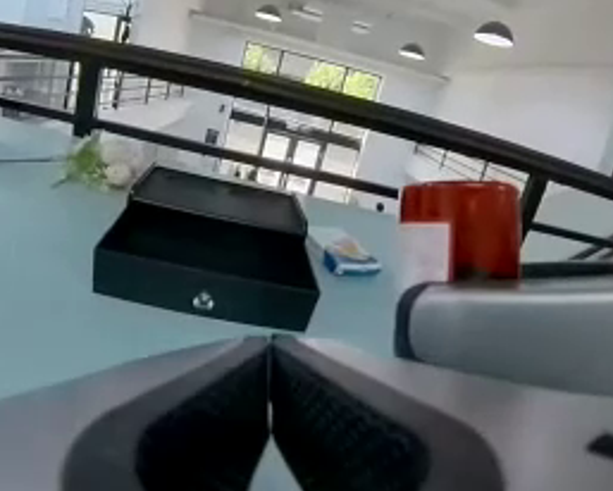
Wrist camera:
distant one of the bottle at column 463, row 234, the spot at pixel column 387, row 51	The spot at pixel column 387, row 51
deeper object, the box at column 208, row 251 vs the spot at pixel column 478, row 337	The box at column 208, row 251
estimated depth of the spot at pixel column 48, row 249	37.9 centimeters
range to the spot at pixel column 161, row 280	35.0 centimeters
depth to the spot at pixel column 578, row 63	412.8 centimeters
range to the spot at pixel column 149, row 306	36.3 centimeters
